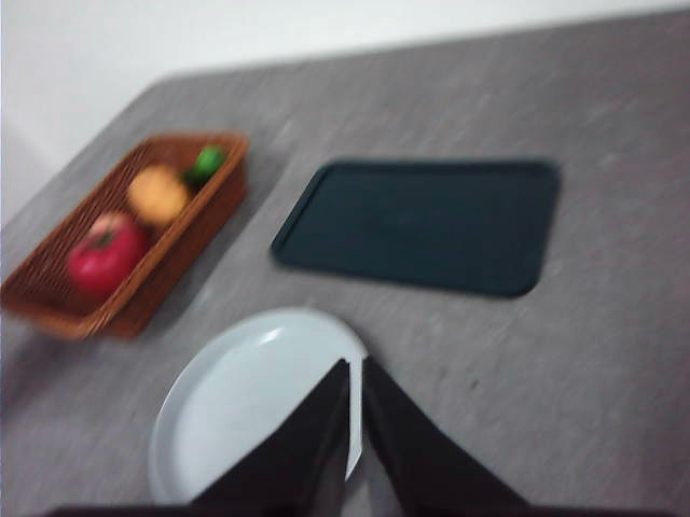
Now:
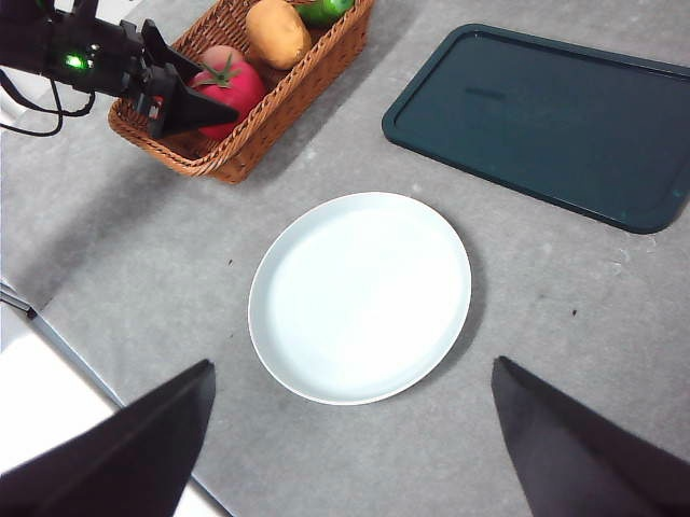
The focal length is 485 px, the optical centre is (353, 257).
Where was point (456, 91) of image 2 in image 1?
[332, 213]
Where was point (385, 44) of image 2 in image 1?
[265, 187]
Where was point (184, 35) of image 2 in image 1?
[72, 209]
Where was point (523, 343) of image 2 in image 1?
hidden
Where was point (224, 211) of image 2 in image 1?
[123, 368]
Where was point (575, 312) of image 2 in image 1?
[475, 384]
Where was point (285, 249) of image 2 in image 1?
[188, 390]
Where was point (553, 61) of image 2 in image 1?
[407, 176]
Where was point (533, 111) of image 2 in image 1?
[399, 217]
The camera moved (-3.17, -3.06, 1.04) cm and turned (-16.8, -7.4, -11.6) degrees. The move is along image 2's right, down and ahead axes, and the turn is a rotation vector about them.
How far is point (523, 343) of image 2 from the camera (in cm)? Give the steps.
In image 1: hidden, so can't triangulate
Depth by eye ≈ 34.7 cm
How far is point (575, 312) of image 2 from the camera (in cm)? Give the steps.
In image 1: (475, 384)
Lens distortion: small
With the camera's turn undone = (475, 384) rotated by (16.8, 7.4, 11.6) degrees = (524, 270)
Shift in x = 524 - 575 = -51 px
Pixels from centre = 524 - 353 = 171 px
Depth = (focal length × move right - pixels from centre × move ahead) / shift = (485 × (-3.17) - 171 × 1.04) / (-51) = (-1537.45 - 177.84) / (-51) = -1715.29 / (-51) = 33.6 cm
